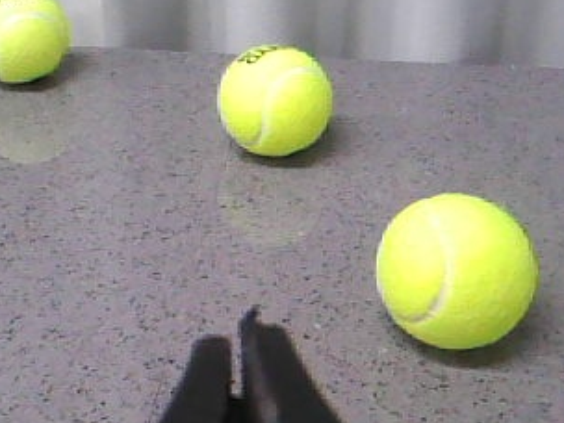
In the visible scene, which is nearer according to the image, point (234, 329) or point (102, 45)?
point (234, 329)

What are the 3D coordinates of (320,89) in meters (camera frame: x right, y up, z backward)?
(0.022, 0.071, -0.526)

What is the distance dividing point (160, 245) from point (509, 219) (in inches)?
6.93

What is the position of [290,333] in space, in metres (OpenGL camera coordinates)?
(0.004, -0.054, -0.409)

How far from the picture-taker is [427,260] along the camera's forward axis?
0.377 meters

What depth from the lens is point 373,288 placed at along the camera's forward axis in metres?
0.438

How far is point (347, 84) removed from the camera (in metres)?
0.641

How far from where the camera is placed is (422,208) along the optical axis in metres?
0.393

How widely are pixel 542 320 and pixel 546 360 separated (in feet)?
0.091

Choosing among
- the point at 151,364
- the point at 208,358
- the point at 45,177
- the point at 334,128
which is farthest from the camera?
the point at 334,128

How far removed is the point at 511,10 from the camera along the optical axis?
2.215 ft

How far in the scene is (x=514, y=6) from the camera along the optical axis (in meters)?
0.673

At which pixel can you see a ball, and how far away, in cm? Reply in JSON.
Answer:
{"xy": [455, 268], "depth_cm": 37.2}

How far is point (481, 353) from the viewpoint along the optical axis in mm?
401

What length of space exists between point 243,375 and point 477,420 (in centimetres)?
28.6

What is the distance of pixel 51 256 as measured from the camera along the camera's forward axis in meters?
0.457

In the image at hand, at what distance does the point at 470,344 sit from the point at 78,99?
0.343 m

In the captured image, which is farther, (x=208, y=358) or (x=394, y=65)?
(x=394, y=65)
